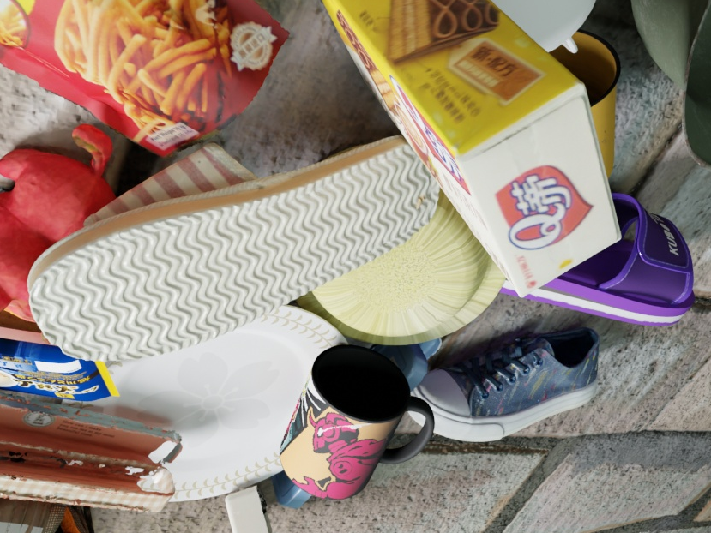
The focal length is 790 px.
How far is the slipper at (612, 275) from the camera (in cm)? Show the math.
Edge pixels: (627, 195), (537, 301)
Actual size across the line of sight ≈ 12.3 cm
Size in pixels = sqrt((627 - 537)^2 + (301 - 195)^2) = 139 px
Distance = focal length * actual size / size in pixels = 790 * 12.3 / 139 = 69.9 cm
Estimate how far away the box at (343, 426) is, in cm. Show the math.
Edge pixels: (344, 344), (344, 499)
Actual size across the line of sight ≈ 14.8 cm
Size in pixels = 499 - 344 = 155 px
Distance = focal length * actual size / size in pixels = 790 * 14.8 / 155 = 75.4 cm
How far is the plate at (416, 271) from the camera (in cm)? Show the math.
Edge pixels: (347, 337), (477, 239)
Actual size across the line of sight ≈ 12.4 cm
Size in pixels = sqrt((477 - 347)^2 + (337 - 239)^2) = 163 px
Distance = focal length * actual size / size in pixels = 790 * 12.4 / 163 = 60.1 cm
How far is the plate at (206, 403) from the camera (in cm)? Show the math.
Edge pixels: (99, 405), (333, 326)
Actual size across the line of sight ≈ 20.5 cm
Size in pixels = sqrt((333 - 99)^2 + (405 - 326)^2) = 247 px
Distance = focal length * actual size / size in pixels = 790 * 20.5 / 247 = 65.6 cm
